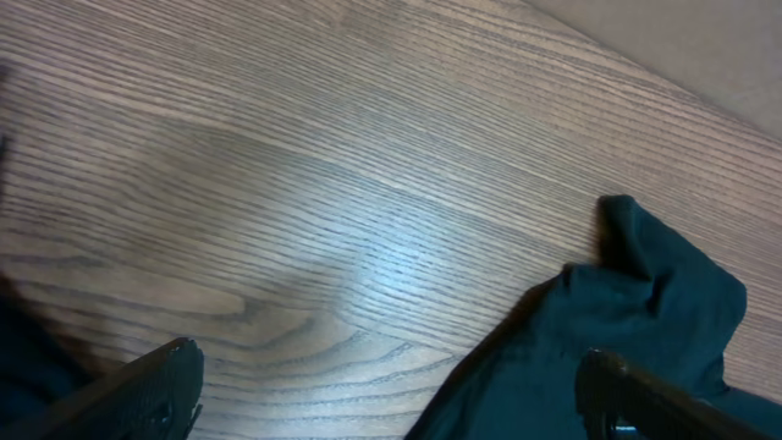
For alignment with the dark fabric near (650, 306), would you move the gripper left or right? Right.
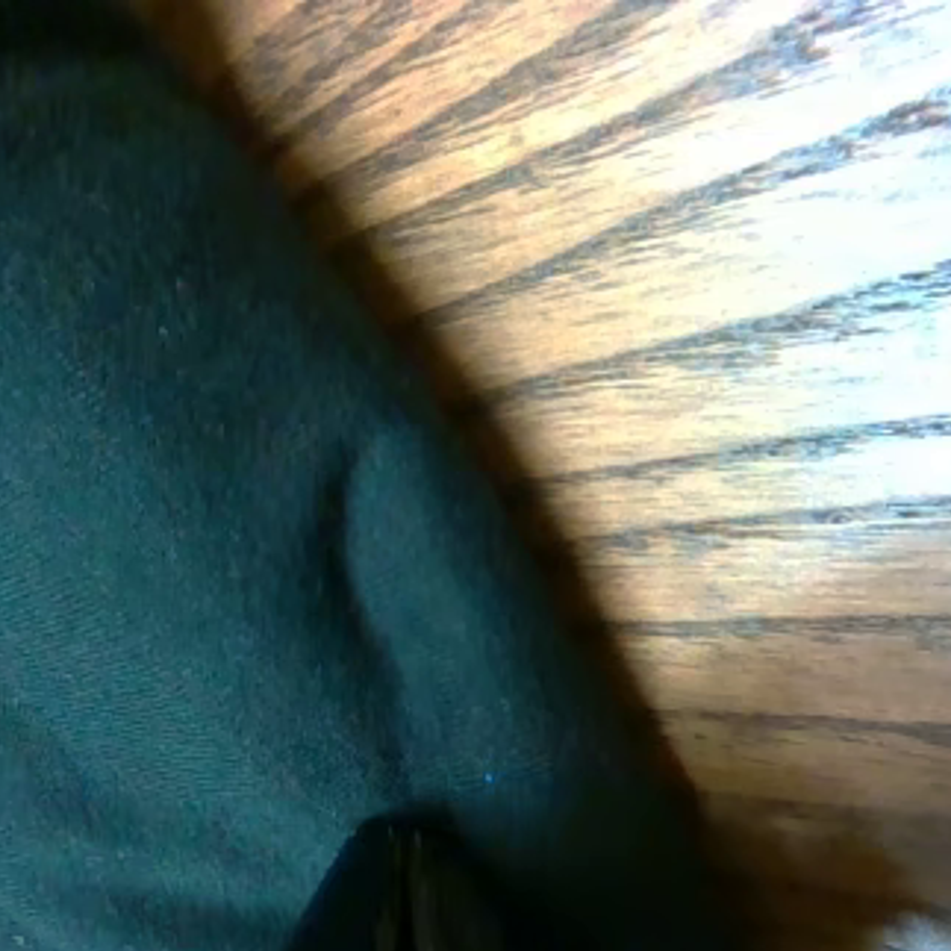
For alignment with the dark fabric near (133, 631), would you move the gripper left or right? Left.
